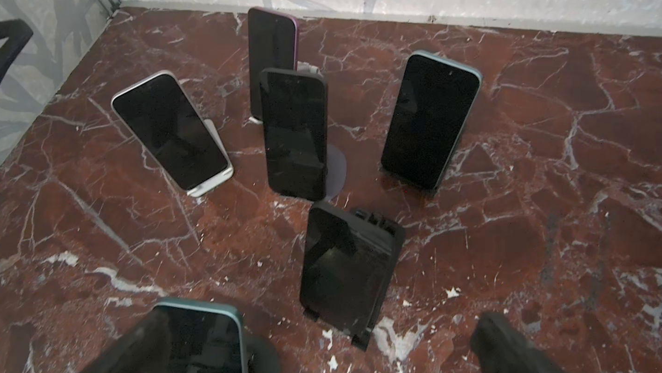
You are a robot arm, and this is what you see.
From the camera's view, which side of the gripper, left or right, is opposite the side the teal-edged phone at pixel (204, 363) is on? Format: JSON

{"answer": "right"}

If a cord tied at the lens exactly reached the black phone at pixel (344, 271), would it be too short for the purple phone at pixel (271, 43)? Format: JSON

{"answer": "yes"}

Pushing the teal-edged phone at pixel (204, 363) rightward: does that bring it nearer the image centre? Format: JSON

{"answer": "yes"}

